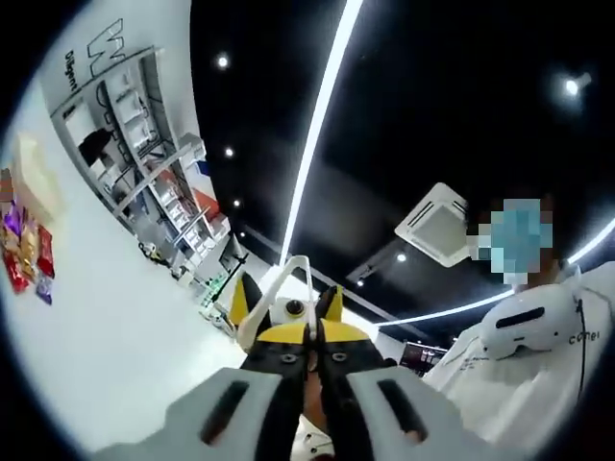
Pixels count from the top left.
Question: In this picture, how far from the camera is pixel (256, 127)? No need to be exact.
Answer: 250cm.

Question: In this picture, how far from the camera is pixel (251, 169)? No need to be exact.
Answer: 331cm.

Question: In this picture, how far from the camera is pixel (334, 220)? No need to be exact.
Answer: 310cm.

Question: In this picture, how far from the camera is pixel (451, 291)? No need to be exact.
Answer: 283cm.

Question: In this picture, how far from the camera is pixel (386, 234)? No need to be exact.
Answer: 272cm.

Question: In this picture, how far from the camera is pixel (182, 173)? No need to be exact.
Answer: 253cm.

